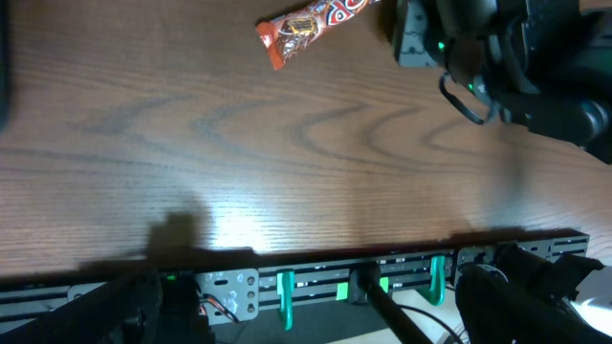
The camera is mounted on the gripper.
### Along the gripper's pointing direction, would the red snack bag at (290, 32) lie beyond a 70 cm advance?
No

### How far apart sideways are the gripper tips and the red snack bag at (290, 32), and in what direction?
Left: 2.0 cm

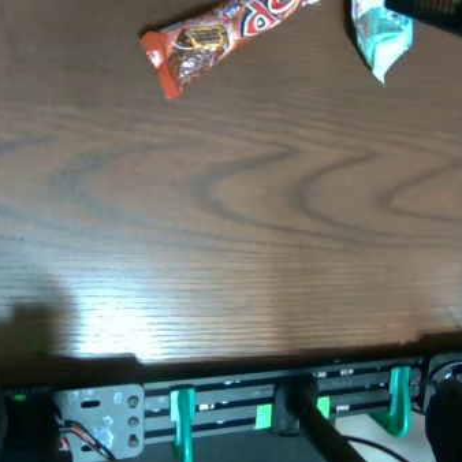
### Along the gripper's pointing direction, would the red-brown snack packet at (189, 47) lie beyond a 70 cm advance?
No

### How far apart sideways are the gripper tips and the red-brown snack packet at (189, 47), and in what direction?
Left: 2.0 cm

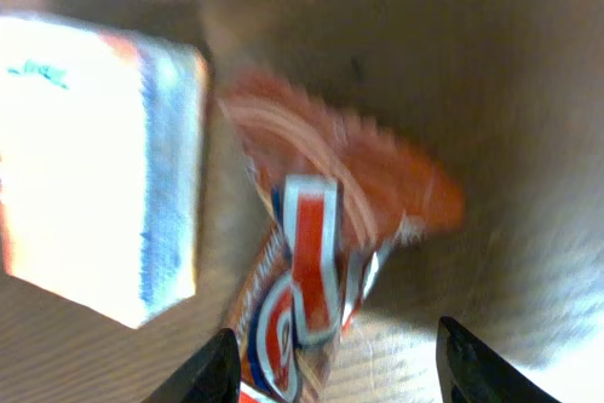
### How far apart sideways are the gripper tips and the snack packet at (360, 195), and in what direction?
Right: 0.7 cm

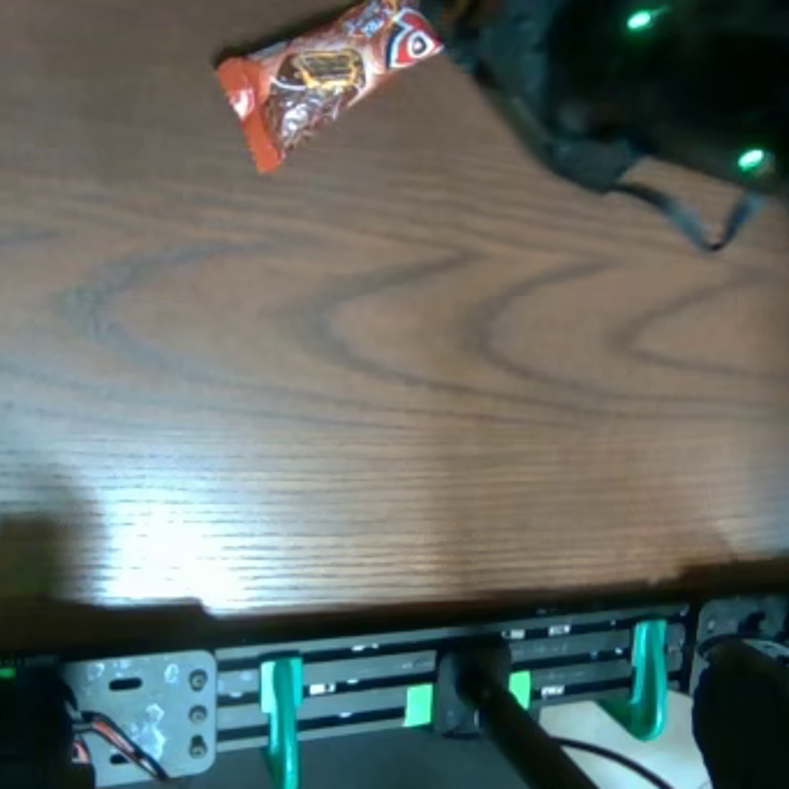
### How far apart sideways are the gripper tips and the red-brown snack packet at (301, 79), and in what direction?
Left: 1.6 cm

